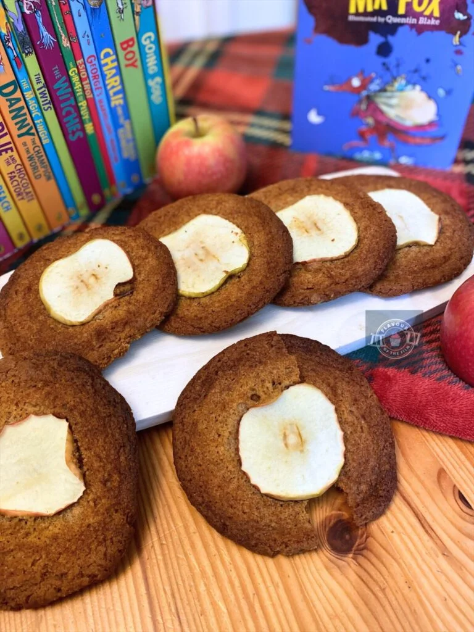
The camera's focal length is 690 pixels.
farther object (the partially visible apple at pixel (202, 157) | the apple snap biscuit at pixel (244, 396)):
The partially visible apple
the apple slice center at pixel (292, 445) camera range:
12.7 inches
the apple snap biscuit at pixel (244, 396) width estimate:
4.2 inches
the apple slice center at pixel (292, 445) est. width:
2.0 inches
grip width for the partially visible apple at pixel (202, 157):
2.4 inches
